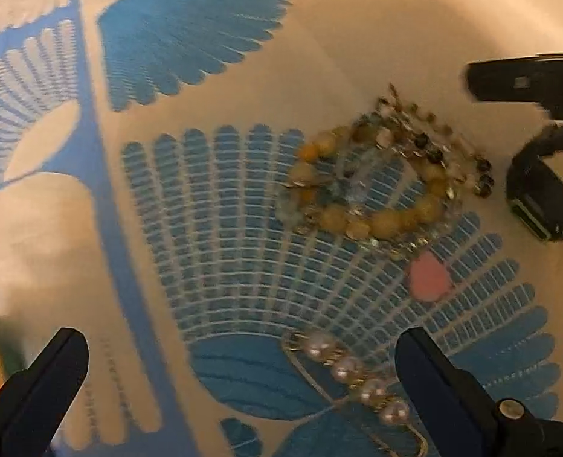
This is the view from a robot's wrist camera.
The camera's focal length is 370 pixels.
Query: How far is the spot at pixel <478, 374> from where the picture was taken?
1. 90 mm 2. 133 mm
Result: 2.
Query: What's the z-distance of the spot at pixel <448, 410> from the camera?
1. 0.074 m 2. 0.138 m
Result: 1.
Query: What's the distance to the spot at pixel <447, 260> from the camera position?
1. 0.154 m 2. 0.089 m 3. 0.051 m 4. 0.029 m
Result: 1.
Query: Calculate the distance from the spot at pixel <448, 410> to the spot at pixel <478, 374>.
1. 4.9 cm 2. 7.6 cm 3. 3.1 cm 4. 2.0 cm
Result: 2.
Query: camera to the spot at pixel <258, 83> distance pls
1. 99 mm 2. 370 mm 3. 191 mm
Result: 3.
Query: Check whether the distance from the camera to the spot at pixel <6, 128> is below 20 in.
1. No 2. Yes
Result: 2.
